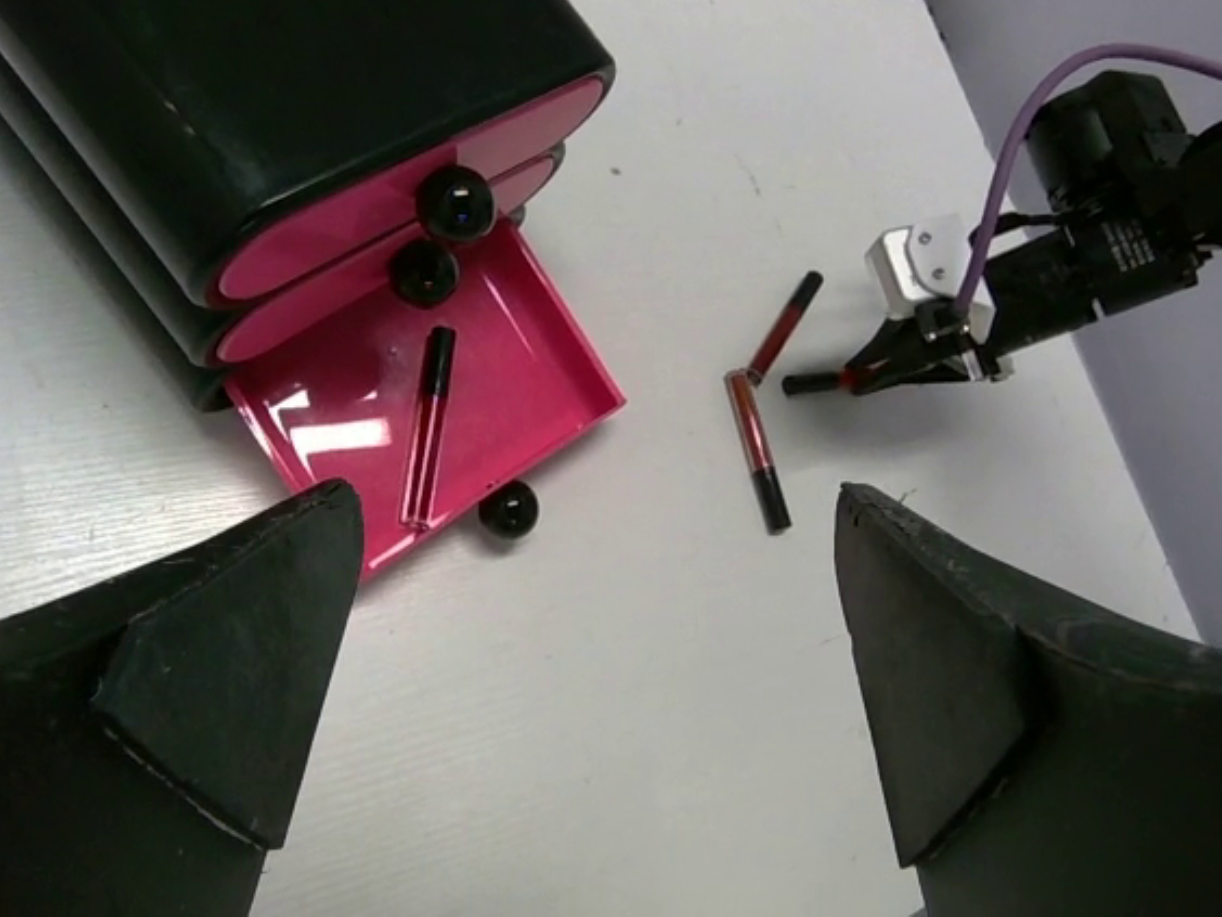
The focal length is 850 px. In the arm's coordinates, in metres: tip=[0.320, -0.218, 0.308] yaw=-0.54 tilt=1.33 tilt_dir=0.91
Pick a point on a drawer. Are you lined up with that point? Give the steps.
Drawer: at (516, 358)
Where the gripper would land if lowered vertically: (328, 669)
Offset right in the image ≈ 0.073 m
Offset up in the image ≈ 0.168 m
Image right, in the arm's axes = (cos(yaw), sin(yaw)) = (cos(-0.54), sin(-0.54)) = (0.858, -0.514)
Image up, in the arm's axes = (-sin(yaw), cos(yaw)) = (0.514, 0.858)
Move = offset right · image right + offset up · image up = 0.073 · (0.858, -0.514) + 0.168 · (0.514, 0.858) = (0.149, 0.107) m
Target = tip + move = (0.320, -0.218) + (0.149, 0.107) = (0.469, -0.111) m
Length of the move = √(0.149² + 0.107²) = 0.183 m
Lined up (within 0.02 m)? 0.183 ≥ 0.02, so no
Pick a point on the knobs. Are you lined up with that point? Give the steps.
Knobs: at (460, 202)
Where the gripper would land if lowered vertically: (328, 669)
Offset right in the image ≈ 0.000 m
Offset up in the image ≈ 0.150 m
Image right, in the arm's axes = (cos(yaw), sin(yaw)) = (cos(-0.54), sin(-0.54)) = (0.858, -0.514)
Image up, in the arm's axes = (-sin(yaw), cos(yaw)) = (0.514, 0.858)
Move = offset right · image right + offset up · image up = 0.000 · (0.858, -0.514) + 0.150 · (0.514, 0.858) = (0.077, 0.129) m
Target = tip + move = (0.320, -0.218) + (0.077, 0.129) = (0.397, -0.089) m
Length of the move = √(0.077² + 0.129²) = 0.150 m
Lined up (within 0.02 m)? 0.150 ≥ 0.02, so no
